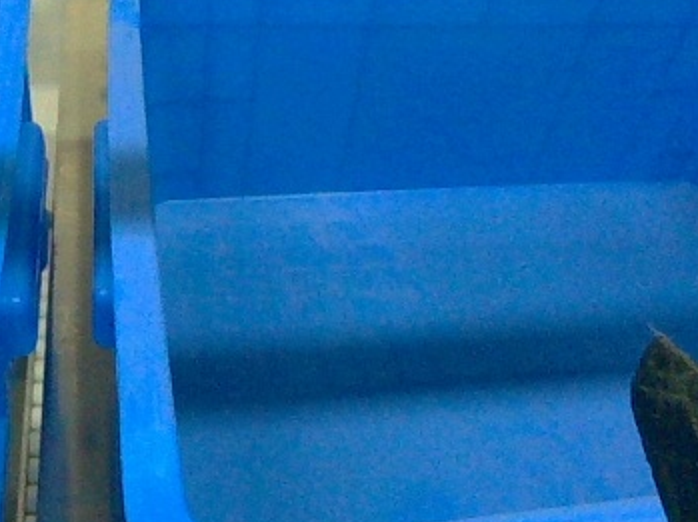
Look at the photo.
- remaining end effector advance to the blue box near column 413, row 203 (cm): 38.3
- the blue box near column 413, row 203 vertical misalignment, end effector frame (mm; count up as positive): -206
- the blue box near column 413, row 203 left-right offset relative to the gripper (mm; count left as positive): -101
